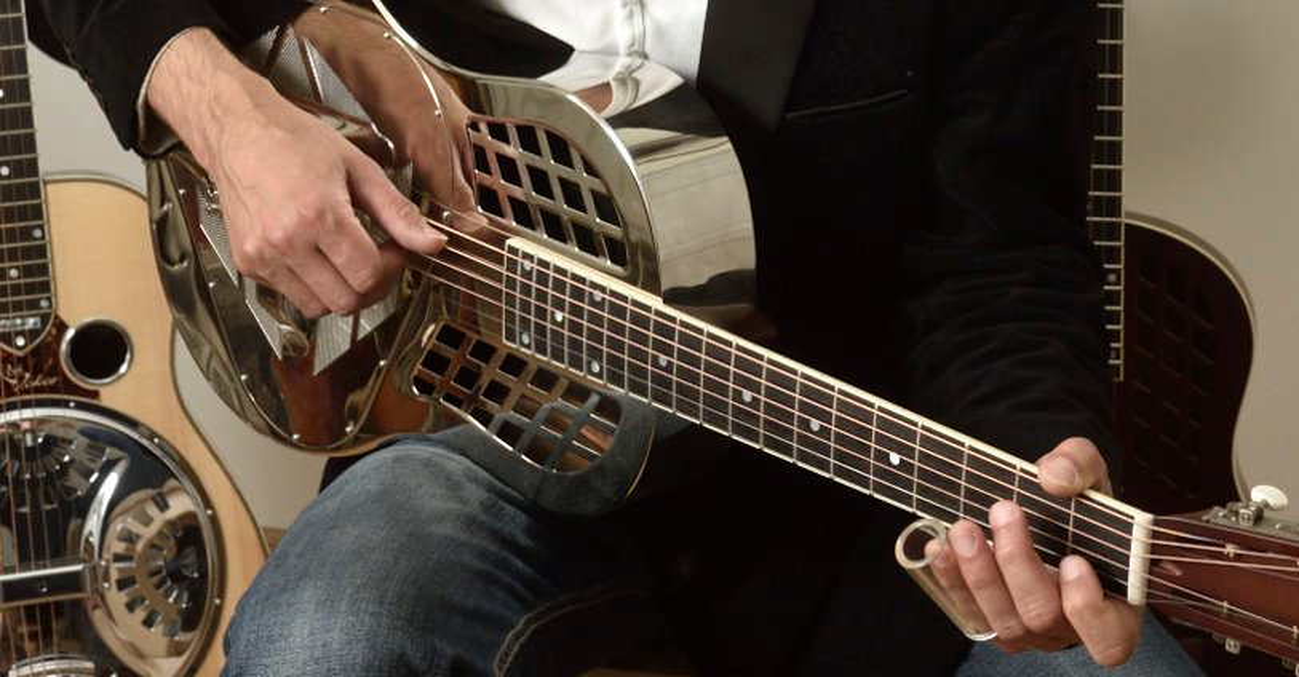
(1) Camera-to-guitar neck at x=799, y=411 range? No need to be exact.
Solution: 1.4 m
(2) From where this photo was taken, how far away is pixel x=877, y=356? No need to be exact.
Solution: 1.7 m
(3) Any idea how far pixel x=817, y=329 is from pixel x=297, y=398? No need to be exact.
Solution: 0.4 m
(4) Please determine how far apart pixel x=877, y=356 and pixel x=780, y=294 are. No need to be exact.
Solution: 0.1 m
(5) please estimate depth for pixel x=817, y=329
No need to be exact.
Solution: 1.7 m
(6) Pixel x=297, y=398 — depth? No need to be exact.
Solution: 1.7 m
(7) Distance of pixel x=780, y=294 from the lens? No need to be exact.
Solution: 1.7 m
